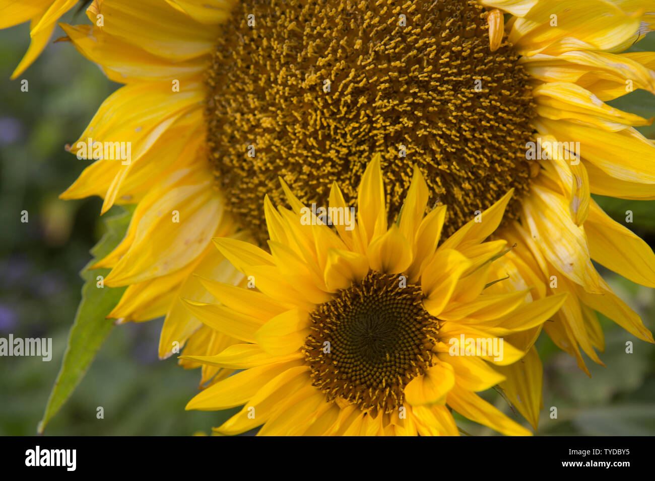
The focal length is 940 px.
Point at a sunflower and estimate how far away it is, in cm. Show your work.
Position in the image: (364, 321)
Endpoints: (186, 355), (563, 295)
Apparent span = sqrt((563 - 186)**2 + (355 - 295)**2) = 382 px
Real span ~ 13.7 cm
Distance = focal length * real span / apparent span = 940 * 13.7 / 382 = 33.7 cm
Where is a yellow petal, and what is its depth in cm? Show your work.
Position in the image: (242, 357)
Endpoints: (181, 357), (301, 356)
Apparent span = sqrt((301 - 181)**2 + (357 - 356)**2) = 120 px
Real span ~ 4.3 cm
Distance = focal length * real span / apparent span = 940 * 4.3 / 120 = 33.7 cm
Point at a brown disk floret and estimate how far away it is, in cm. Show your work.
Position in the image: (371, 343)
Endpoints: (329, 399), (412, 285)
Apparent span = sqrt((412 - 329)**2 + (399 - 285)**2) = 141 px
Real span ~ 5.1 cm
Distance = focal length * real span / apparent span = 940 * 5.1 / 141 = 34.0 cm
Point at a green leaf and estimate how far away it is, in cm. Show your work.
Position in the image: (88, 320)
Endpoints: (41, 432), (124, 208)
Apparent span = sqrt((124 - 41)**2 + (432 - 208)**2) = 239 px
Real span ~ 9.6 cm
Distance = focal length * real span / apparent span = 940 * 9.6 / 239 = 37.8 cm
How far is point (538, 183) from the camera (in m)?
0.363
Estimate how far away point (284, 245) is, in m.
0.324
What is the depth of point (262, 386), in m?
0.341
